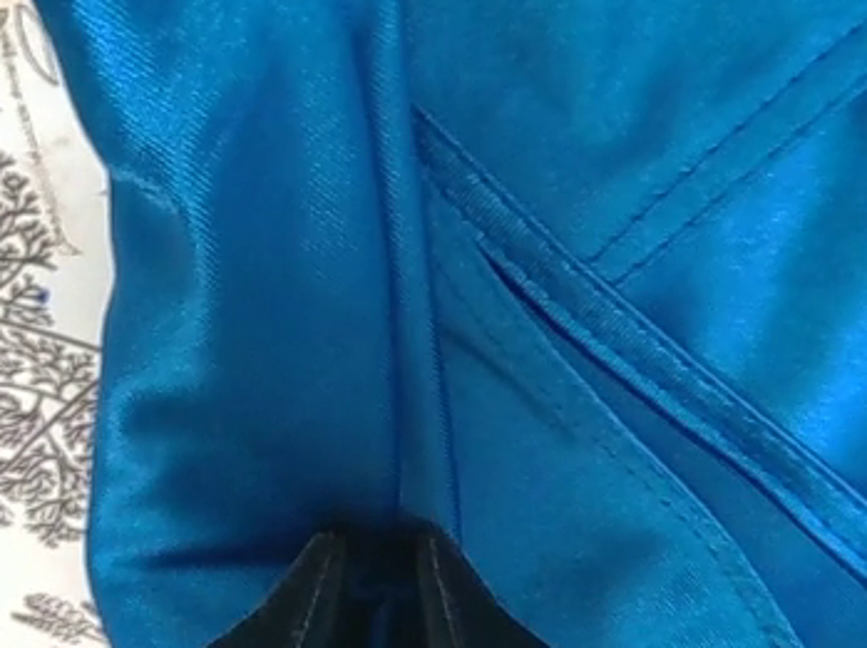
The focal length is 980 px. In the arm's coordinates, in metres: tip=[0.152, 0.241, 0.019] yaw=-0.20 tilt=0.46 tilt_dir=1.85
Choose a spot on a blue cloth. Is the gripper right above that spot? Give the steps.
Blue cloth: at (669, 209)
Where the gripper would land: (381, 556)
Gap right in the image ≈ 0.036 m
Gap up in the image ≈ 0.054 m
Image right, in the arm's axes = (cos(yaw), sin(yaw)) = (cos(-0.20), sin(-0.20)) = (0.980, -0.199)
Image up, in the arm's axes = (-sin(yaw), cos(yaw)) = (0.199, 0.980)
Move = gap right × image right + gap up × image up = 0.036 × (0.980, -0.199) + 0.054 × (0.199, 0.980) = (0.046, 0.046) m
Goal = tip + move = (0.152, 0.241) + (0.046, 0.046) = (0.198, 0.287) m
Length of the move = √(0.046² + 0.046²) = 0.065 m
Lined up (within 0.02 m)? 0.065 ≥ 0.02, so no
